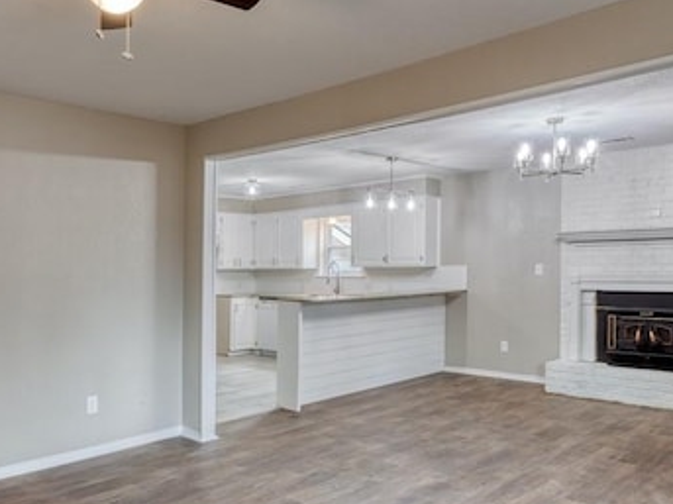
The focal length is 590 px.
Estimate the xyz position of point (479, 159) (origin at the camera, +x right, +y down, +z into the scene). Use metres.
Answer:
(1.54, -0.98, 6.58)

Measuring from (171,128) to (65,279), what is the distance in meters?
1.47

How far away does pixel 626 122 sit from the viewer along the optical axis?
501 cm

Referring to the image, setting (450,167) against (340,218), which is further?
(340,218)

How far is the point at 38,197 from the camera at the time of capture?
384cm

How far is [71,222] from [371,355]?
3624 millimetres

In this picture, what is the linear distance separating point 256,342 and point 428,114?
21.7 feet

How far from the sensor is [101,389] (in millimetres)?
4146

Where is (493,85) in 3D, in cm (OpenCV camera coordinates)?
(75, -80, 297)

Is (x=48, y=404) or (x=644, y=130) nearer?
(x=48, y=404)

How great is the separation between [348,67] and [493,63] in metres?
0.81

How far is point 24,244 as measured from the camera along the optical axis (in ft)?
12.3

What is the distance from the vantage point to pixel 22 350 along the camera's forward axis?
12.2 ft

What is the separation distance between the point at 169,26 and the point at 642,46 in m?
2.03

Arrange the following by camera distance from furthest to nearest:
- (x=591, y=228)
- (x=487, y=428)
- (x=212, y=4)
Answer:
(x=591, y=228) → (x=487, y=428) → (x=212, y=4)

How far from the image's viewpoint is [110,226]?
4234 millimetres

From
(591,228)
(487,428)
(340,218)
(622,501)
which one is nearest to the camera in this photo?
(622,501)

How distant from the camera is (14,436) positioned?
12.1ft

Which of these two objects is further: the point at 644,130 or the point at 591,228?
the point at 591,228

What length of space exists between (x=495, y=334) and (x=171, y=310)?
14.0 feet

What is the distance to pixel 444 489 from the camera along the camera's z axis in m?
3.58

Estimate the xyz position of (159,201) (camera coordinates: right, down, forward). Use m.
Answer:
(-1.38, -0.39, 4.55)

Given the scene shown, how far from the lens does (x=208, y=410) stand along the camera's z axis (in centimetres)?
451
